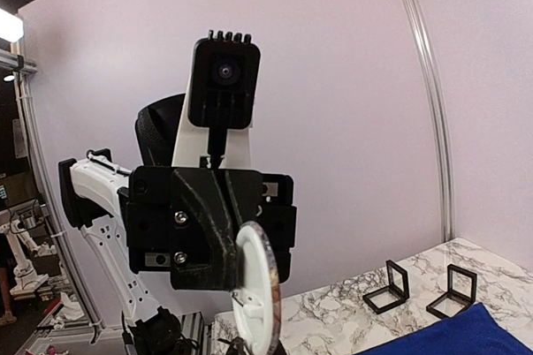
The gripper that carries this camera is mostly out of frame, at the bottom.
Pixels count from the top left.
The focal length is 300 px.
The small white round disc lies at roughly 7.9 centimeters from the camera.
The tool-frame vertical offset from the gripper line to the small white round disc comes out to 2.6 centimeters up.
